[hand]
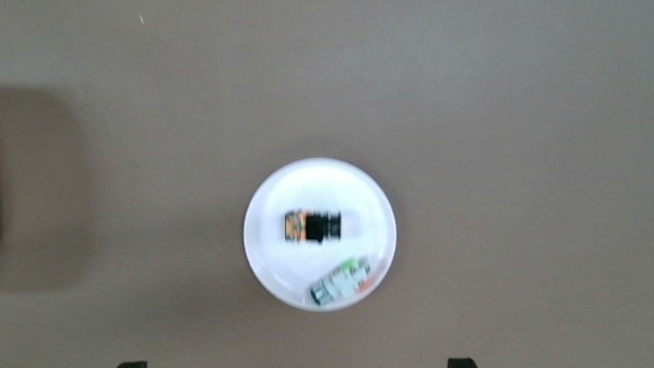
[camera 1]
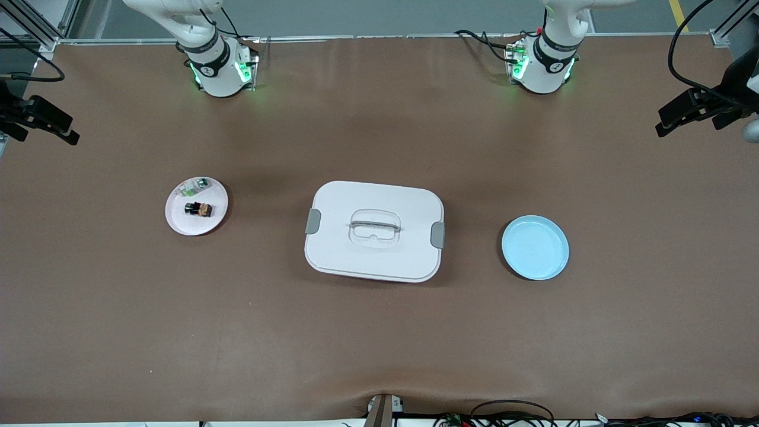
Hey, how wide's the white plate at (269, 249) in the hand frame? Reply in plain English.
The white plate at (269, 249) in the hand frame: about 0.188m.
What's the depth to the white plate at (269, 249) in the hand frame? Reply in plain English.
0.634m.
